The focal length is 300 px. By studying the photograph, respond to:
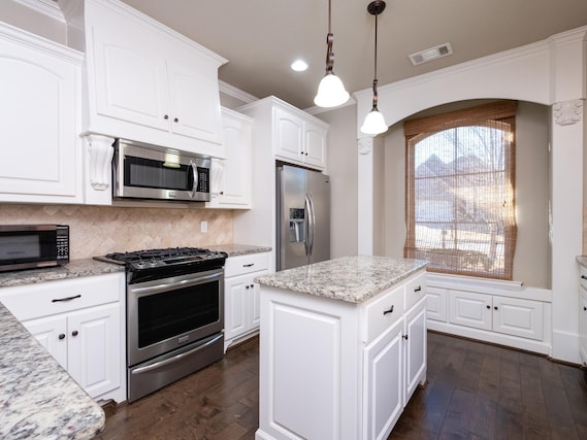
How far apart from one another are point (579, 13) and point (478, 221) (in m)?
1.86

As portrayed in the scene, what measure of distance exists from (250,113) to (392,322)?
2.72 m

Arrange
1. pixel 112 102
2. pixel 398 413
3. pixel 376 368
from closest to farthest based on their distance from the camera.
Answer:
pixel 376 368 → pixel 398 413 → pixel 112 102

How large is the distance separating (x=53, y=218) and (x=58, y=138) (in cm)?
61

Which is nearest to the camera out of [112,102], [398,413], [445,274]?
[398,413]

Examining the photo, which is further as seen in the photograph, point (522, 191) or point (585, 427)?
point (522, 191)

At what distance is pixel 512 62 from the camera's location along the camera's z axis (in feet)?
9.17

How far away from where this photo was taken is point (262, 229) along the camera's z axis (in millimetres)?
3315

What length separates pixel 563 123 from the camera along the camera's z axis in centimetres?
257

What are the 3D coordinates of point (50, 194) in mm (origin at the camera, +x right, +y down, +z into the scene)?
(-1553, -165, 1950)

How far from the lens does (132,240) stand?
2.69m

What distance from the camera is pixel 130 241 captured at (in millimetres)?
2679

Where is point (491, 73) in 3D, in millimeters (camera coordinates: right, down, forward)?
(1915, -1415, 2893)

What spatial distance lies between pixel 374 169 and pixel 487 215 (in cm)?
130

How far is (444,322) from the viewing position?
3276 millimetres

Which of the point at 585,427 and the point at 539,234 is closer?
the point at 585,427

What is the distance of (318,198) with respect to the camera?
3.68 meters

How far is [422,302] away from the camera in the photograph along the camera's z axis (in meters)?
2.11

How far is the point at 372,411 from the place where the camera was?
1401 millimetres

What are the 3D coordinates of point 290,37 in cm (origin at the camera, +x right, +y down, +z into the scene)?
(-2, -156, 258)

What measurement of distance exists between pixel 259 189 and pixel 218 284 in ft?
3.89

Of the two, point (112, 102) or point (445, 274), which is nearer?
point (112, 102)

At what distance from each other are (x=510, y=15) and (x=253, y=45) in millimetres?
2058
